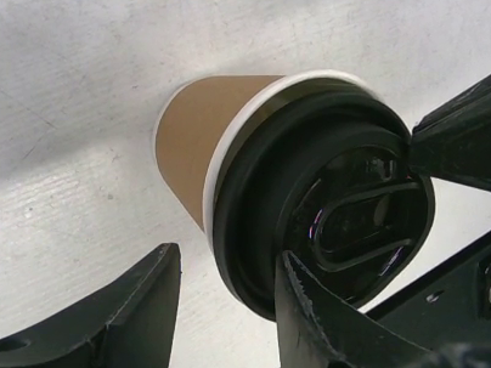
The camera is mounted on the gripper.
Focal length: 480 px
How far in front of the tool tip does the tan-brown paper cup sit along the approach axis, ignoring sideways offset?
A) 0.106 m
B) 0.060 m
B)
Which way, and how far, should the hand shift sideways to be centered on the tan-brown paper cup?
left by 0.007 m
